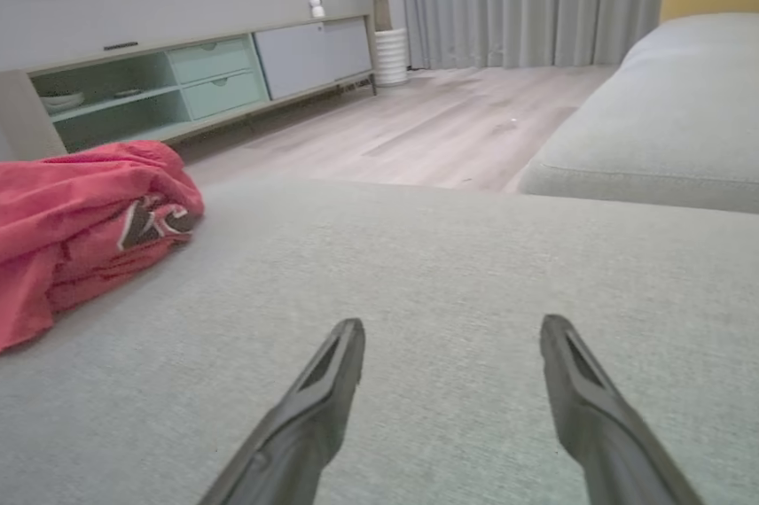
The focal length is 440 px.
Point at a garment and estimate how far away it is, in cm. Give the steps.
Pixel: (44, 238)
Edges: (3, 162), (88, 300)
Size in pixels = √((88 - 3)² + (300 - 162)²) = 162 px
Actual size ≈ 11.0 cm
Depth = focal length · actual size / size in pixels = 440 · 11.0 / 162 = 29.9 cm
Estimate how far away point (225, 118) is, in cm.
209.2
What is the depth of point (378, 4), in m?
3.17
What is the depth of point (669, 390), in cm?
18.8
